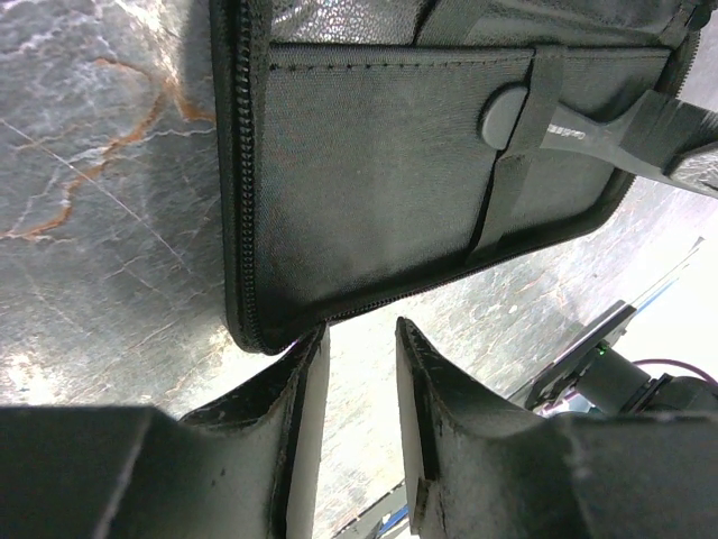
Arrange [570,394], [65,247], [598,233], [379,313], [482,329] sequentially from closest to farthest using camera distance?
[65,247]
[379,313]
[482,329]
[598,233]
[570,394]

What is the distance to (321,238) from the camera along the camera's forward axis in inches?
4.94

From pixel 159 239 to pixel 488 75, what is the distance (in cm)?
10.1

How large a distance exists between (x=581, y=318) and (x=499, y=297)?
21.0 cm

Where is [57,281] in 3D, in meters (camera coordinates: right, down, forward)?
(-0.064, 0.002, 0.091)

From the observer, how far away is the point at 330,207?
0.121 metres

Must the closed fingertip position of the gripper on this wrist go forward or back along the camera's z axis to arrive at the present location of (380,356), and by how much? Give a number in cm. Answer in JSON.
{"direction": "forward", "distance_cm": 5.1}

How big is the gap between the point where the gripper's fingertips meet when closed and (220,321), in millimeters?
46

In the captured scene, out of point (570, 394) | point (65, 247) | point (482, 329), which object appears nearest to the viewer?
point (65, 247)

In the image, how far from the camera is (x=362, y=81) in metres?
0.103

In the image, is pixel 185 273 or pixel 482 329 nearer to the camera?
pixel 185 273

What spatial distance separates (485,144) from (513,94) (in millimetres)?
17

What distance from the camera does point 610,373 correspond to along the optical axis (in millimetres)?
464

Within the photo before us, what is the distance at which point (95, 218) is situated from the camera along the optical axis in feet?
0.290

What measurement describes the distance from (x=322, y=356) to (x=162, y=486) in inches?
3.36

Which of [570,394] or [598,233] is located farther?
[570,394]

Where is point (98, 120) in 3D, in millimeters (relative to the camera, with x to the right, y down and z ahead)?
(-49, -27, 79)

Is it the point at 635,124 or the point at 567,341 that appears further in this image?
the point at 567,341

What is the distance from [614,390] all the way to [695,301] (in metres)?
0.340

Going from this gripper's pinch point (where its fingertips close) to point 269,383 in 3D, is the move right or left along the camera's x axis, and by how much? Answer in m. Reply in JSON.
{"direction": "left", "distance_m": 0.018}

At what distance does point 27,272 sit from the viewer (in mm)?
86

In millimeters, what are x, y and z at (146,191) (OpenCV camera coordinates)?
(-46, -17, 92)

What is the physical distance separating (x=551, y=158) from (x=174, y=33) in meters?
0.152

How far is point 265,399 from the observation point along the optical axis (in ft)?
0.263

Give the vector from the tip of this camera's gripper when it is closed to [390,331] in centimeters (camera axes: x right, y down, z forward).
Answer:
(1.3, 0.8, 4.4)

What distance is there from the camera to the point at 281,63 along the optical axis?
0.291ft

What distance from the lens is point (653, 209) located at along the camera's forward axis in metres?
0.357
